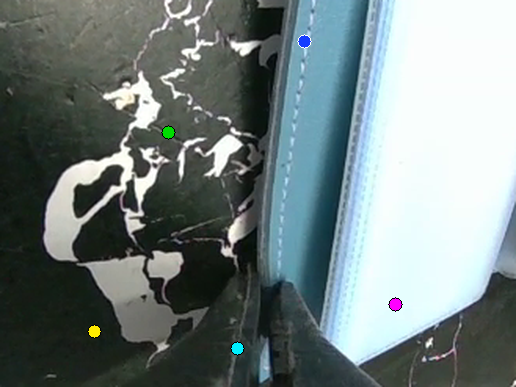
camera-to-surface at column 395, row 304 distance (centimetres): 15.6
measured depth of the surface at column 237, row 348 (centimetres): 10.0
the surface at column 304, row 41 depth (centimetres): 11.2
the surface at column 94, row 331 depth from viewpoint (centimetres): 13.3
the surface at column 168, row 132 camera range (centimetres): 11.8
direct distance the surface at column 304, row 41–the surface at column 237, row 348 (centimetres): 5.1
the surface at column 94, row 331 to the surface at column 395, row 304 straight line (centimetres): 6.8
